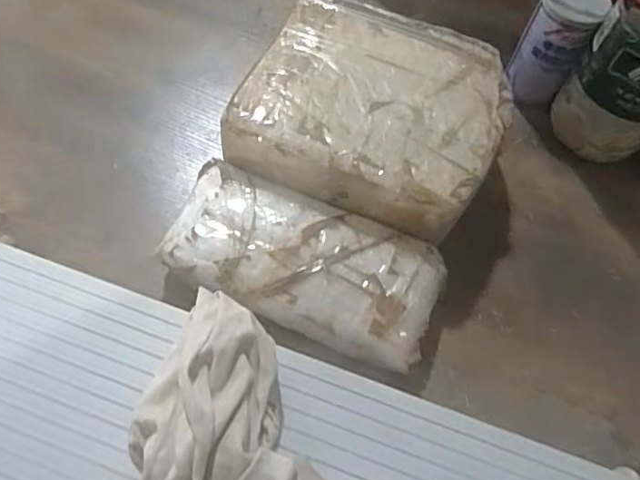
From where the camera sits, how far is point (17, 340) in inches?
15.33

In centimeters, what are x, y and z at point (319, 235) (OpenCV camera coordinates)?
(-0.1, -0.4, 46.6)

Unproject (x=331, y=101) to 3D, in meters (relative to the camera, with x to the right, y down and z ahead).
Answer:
(0.010, -0.122, 0.485)

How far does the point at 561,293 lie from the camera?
1.732 ft

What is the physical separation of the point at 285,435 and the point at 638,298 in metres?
0.369

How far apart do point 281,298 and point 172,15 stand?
409mm

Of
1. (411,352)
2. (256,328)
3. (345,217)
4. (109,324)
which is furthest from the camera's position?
(345,217)

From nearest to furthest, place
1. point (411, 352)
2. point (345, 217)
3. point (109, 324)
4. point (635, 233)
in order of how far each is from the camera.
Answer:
point (109, 324) < point (411, 352) < point (345, 217) < point (635, 233)

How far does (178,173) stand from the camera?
0.557 m

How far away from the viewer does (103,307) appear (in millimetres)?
400

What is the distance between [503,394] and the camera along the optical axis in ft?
1.562

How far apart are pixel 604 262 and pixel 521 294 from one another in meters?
0.095

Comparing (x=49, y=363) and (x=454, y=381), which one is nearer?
(x=49, y=363)

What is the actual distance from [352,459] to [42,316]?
0.237 metres

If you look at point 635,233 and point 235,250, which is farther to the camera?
point 635,233

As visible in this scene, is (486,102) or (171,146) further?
(171,146)

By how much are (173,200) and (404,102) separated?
0.786ft

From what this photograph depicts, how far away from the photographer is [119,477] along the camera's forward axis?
1.153 feet

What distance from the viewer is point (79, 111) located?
58.9 centimetres

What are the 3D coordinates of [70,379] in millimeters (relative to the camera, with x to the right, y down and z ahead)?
(-168, 94, 380)

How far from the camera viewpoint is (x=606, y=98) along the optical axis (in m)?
0.522

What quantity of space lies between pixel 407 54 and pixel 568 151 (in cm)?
21.4

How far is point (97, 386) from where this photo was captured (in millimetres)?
377
